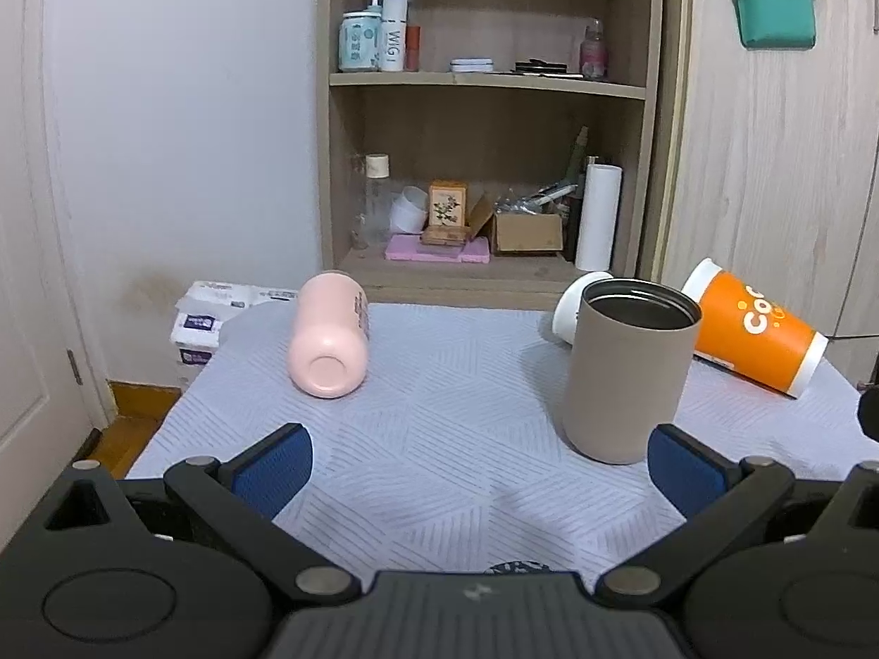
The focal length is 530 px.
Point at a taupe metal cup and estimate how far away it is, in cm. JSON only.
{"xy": [637, 330], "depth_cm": 27.5}
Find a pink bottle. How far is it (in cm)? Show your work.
Position in the image: (328, 349)
Edge pixels: (292, 333), (367, 336)
Span in the image = √((367 − 292)² + (336 − 333)²) = 75 px
Real span ≈ 5.4 cm
Depth = focal length × real span ÷ span in the image = 530 × 5.4 ÷ 75 = 38.2 cm
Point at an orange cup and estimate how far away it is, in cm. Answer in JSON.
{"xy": [747, 333], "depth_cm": 39.7}
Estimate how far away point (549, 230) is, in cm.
89.9
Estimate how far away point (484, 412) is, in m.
0.368
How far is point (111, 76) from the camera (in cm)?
94.8
